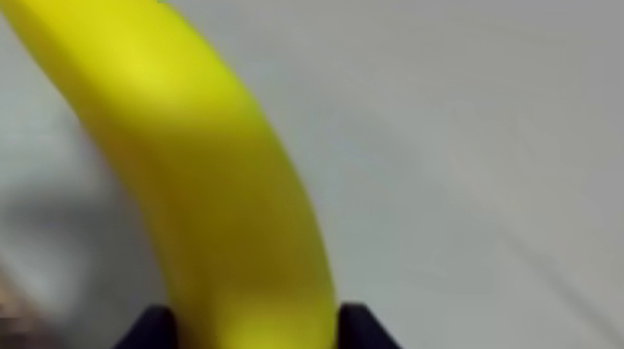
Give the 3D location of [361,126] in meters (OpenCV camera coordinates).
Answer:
(0.032, -0.031, 0.414)

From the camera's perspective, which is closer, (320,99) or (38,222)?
(38,222)

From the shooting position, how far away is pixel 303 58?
41.0 centimetres

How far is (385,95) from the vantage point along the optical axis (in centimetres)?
41.1

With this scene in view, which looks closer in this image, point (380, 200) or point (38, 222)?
point (38, 222)

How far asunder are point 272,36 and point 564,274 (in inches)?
10.36

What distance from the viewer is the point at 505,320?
0.41 metres

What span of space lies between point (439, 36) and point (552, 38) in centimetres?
8.1

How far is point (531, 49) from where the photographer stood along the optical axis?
0.41 m

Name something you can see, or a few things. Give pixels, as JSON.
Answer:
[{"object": "yellow banana", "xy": [187, 177]}]

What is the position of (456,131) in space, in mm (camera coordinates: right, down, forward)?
(95, -28, 414)

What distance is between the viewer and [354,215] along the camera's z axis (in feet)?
1.29

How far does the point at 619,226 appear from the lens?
16.58 inches

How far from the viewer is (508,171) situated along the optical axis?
1.369ft

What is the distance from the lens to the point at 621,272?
1.396 feet

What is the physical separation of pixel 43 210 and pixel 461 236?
0.26m

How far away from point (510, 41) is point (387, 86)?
8.9cm
